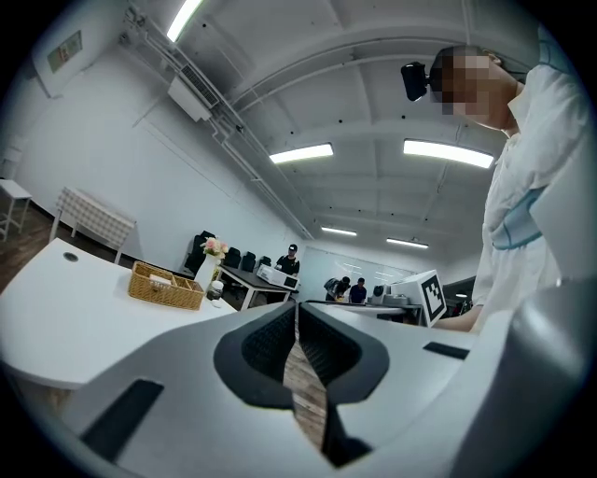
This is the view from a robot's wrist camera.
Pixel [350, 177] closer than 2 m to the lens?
No
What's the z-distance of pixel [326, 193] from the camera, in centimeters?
Roughly 464 cm
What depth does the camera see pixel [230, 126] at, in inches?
Roughly 89 in
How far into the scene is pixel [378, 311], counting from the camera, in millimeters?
Roughly 139 mm
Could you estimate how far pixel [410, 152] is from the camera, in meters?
Roughly 1.39 m
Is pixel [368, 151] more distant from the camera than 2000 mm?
Yes
